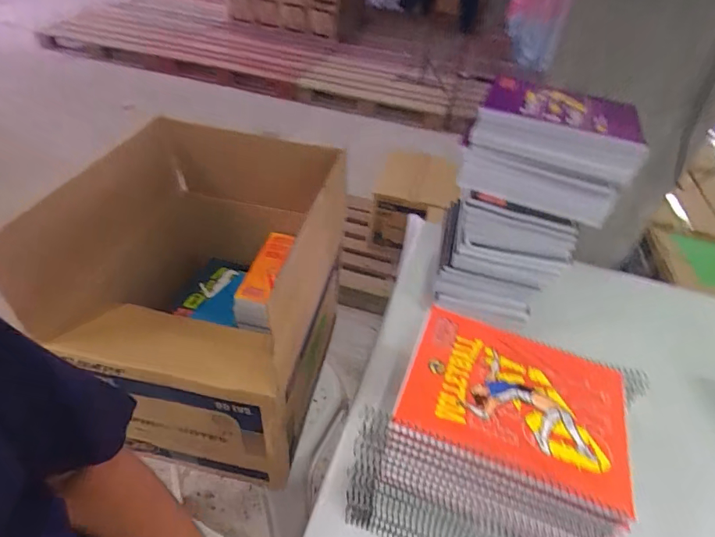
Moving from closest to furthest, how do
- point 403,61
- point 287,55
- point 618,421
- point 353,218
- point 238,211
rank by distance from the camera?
point 618,421
point 238,211
point 353,218
point 287,55
point 403,61

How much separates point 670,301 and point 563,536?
56.9 cm

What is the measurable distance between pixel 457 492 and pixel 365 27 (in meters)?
2.152

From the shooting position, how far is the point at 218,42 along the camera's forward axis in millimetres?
2449

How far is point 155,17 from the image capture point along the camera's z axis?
2.395m

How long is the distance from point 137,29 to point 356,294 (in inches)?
77.58

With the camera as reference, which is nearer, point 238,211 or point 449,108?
point 238,211

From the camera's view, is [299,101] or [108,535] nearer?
[108,535]

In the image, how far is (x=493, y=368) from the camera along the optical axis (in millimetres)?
423

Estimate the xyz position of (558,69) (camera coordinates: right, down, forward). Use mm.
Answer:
(336, -332, 729)

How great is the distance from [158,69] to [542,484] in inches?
109.00

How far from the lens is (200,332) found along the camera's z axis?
2.201 feet

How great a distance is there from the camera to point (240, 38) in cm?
232.3

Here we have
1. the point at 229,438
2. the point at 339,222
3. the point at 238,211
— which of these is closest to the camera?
the point at 229,438

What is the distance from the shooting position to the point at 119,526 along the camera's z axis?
0.314m

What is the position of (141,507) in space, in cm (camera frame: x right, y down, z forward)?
(-16.1, 17.8, 32.5)

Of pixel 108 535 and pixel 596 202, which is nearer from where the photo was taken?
pixel 108 535

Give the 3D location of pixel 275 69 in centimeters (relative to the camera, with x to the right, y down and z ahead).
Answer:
(-44.7, -108.2, 236.9)

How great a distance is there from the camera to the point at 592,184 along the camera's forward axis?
1.732 feet

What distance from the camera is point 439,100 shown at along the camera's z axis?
7.908 ft

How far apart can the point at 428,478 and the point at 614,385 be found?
195mm

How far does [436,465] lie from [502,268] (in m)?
0.325

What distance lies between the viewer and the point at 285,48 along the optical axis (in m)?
2.267
